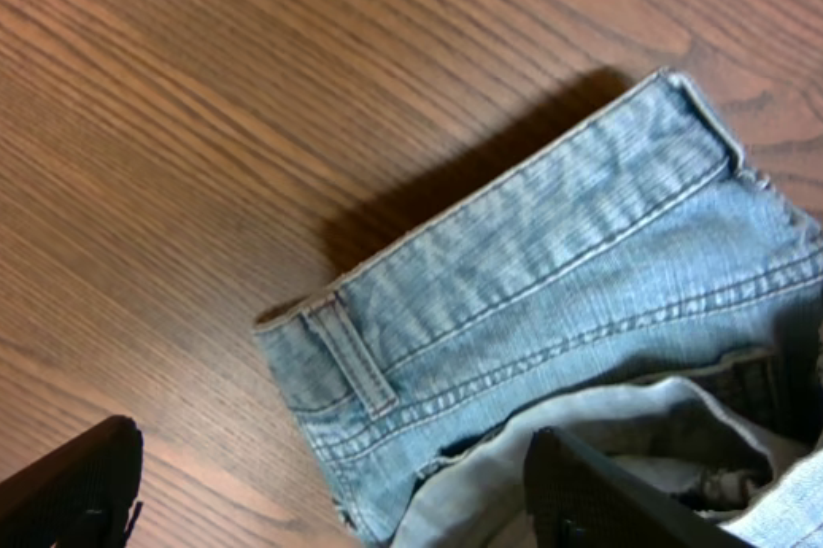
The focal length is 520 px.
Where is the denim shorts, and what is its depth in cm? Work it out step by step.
Pixel: (626, 262)
Endpoints: (332, 495), (787, 203)
Size in the image = √((787 − 332)² + (495 − 203)²) = 541 px
Physical size ≈ 19.2 cm
Distance from the camera = focal length × physical size / size in the image = 520 × 19.2 / 541 = 18.5 cm
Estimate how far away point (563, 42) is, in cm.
20.8
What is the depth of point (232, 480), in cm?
27.0
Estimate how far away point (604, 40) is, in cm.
20.7
